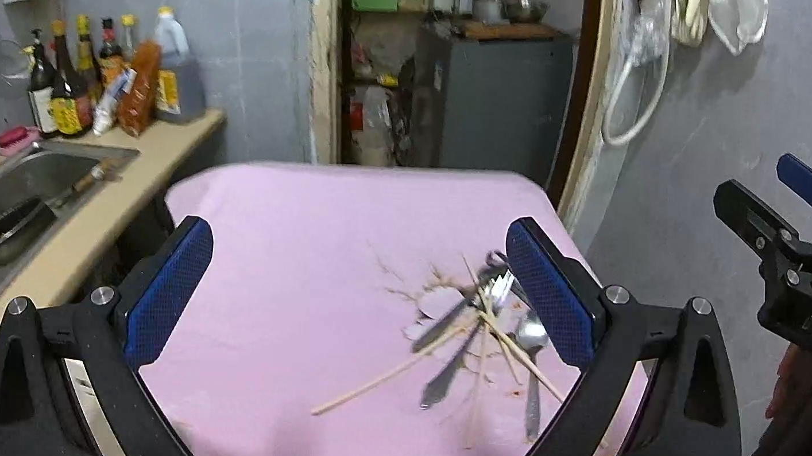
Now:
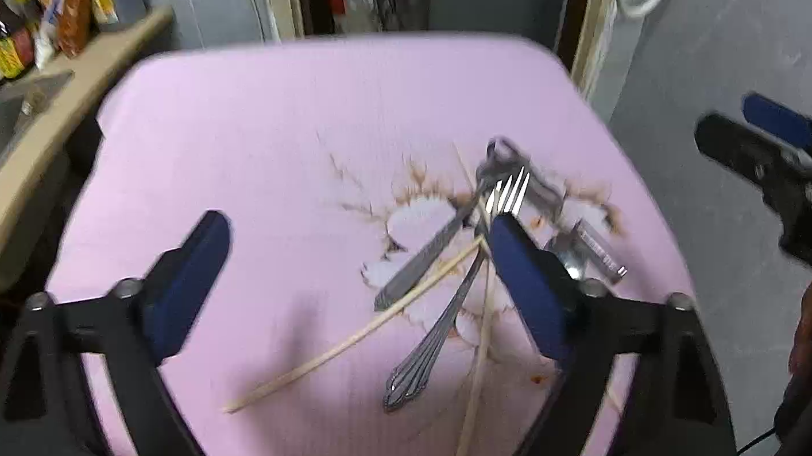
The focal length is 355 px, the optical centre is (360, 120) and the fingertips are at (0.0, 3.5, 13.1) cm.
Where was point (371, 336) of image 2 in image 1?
[411, 366]
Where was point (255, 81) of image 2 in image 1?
[320, 199]
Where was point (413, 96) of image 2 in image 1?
[436, 220]
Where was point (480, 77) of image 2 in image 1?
[484, 208]
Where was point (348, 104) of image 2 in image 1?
[389, 223]
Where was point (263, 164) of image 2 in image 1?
[329, 260]
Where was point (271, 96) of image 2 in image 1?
[333, 212]
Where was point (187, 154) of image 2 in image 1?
[270, 246]
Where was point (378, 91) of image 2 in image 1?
[411, 215]
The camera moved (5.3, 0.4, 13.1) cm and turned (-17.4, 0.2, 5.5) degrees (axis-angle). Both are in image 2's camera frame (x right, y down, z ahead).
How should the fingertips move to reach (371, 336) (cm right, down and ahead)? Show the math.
Match in image 1: (411, 366)
Lens distortion: too large to triangulate
Depth ≈ 17.1 cm
Right of the camera ≈ 0.6 cm
Down from the camera ≈ 12.1 cm
From the fingertips = (right, down, depth) - fingertips = (0.6, 12.1, 17.1) - (0.0, 3.5, 13.1) = (0.6, 8.6, 4.0) cm
Would the fingertips close on that exact spot? no
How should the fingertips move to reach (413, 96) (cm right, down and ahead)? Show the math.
Match in image 1: (436, 220)
Lens distortion: too large to triangulate
Depth ≈ 33.1 cm
Right of the camera = (x - centre x) × depth / focal length = (413 - 360) × 33.1 / 355 = 4.9 cm
Down from the camera = (y - centre y) × depth / focal length = (96 - 120) × 33.1 / 355 = -2.2 cm
From the fingertips = (right, down, depth) - fingertips = (4.9, -2.2, 33.1) - (0.0, 3.5, 13.1) = (4.9, -5.7, 20.0) cm
Would the fingertips close on that exact spot? no
